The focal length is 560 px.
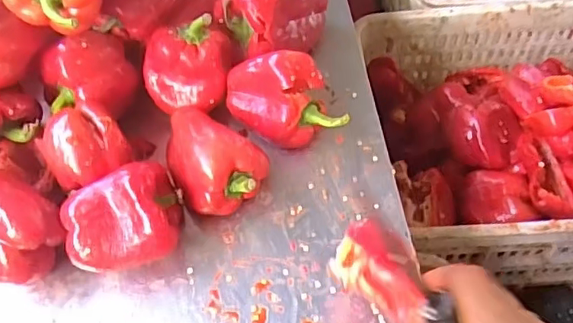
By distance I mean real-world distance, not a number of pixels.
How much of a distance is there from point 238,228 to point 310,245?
7.1 centimetres

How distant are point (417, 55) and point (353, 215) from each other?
17.13 inches

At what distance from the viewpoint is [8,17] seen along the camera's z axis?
1.657ft

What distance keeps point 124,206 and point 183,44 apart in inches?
6.92

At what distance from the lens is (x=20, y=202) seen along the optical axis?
1.525 feet

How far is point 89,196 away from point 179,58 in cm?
16.6

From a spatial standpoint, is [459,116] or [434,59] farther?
[434,59]

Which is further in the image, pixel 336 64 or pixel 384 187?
pixel 336 64

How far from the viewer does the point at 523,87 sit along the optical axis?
0.750 meters

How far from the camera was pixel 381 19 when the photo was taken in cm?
80.7

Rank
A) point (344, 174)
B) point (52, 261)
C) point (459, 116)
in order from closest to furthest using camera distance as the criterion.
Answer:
1. point (52, 261)
2. point (344, 174)
3. point (459, 116)

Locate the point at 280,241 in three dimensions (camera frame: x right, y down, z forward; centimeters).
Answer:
(-0.5, 7.4, 51.9)

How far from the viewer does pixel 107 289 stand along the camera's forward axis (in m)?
0.500

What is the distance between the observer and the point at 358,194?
540 mm

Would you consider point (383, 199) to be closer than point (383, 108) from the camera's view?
Yes

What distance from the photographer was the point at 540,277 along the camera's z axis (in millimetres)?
773

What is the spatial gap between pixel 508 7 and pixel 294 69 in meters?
0.431

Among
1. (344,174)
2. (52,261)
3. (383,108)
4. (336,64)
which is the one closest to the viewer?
(52,261)

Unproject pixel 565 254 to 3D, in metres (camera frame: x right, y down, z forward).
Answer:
(0.361, 0.120, 0.723)

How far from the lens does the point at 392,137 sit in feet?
2.729

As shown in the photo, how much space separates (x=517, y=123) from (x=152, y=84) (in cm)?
47.2

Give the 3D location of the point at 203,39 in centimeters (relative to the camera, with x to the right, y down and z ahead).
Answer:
(-8.3, -12.2, 55.8)

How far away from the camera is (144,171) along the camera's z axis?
487mm
